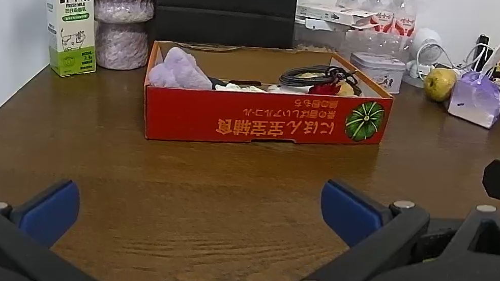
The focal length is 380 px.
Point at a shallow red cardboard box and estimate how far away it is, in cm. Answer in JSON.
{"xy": [266, 119], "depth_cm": 46.0}
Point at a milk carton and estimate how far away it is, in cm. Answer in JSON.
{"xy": [70, 12], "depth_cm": 62.4}
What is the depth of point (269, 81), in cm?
68.2
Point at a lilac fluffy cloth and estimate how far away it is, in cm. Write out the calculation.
Pixel: (177, 70)
Edge pixels: (178, 88), (180, 48)
Size in the image = sqrt((180 - 178)^2 + (88 - 48)^2) = 40 px
Real size: about 4.7 cm
Depth = focal length * real size / size in the image = 380 * 4.7 / 40 = 44.6 cm
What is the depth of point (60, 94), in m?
0.577
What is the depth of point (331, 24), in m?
0.669
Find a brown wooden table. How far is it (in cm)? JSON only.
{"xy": [203, 197], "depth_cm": 36.3}
